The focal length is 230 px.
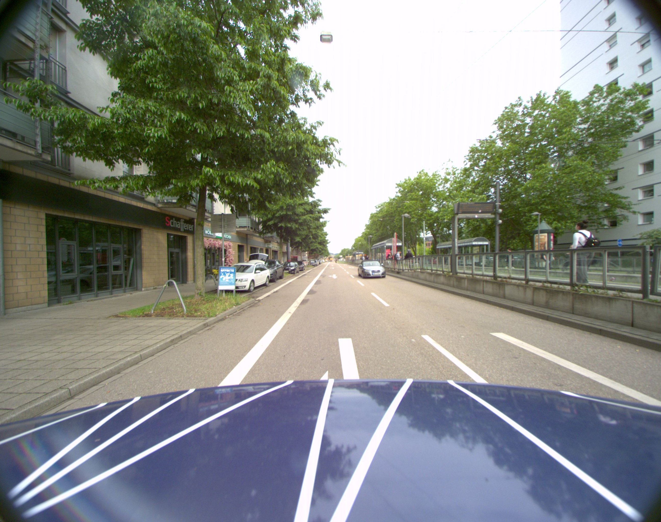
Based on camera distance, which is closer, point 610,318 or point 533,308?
point 610,318

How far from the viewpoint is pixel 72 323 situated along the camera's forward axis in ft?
19.9

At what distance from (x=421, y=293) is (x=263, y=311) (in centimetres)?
684

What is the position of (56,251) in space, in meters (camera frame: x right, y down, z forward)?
(-9.33, -0.42, 7.86)

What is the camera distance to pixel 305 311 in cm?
778

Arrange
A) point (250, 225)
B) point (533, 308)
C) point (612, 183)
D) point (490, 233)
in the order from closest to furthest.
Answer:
point (533, 308)
point (250, 225)
point (612, 183)
point (490, 233)

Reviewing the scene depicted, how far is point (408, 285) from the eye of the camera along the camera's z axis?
1339cm

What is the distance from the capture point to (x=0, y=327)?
5.73 meters

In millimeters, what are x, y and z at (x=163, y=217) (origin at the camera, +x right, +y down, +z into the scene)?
(-8817, -2409, 12169)

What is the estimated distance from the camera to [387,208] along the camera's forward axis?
54.6 metres

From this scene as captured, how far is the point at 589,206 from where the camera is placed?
27.5 meters

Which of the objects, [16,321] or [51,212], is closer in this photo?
[16,321]

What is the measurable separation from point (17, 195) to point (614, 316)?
1456 cm

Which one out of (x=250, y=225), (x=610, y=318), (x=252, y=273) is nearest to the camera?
(x=610, y=318)

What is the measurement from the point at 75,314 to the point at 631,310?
528 inches

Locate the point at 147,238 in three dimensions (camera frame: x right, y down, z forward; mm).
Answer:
(-8955, -1204, 11261)

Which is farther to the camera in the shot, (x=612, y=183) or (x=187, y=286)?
(x=612, y=183)

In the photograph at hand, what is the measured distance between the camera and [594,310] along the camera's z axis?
4635mm

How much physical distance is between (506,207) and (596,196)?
30.2 ft

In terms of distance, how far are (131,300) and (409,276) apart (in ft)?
49.2

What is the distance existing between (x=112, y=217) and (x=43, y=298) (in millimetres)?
3622

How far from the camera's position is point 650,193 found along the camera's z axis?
25100mm

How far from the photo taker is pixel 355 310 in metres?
7.58
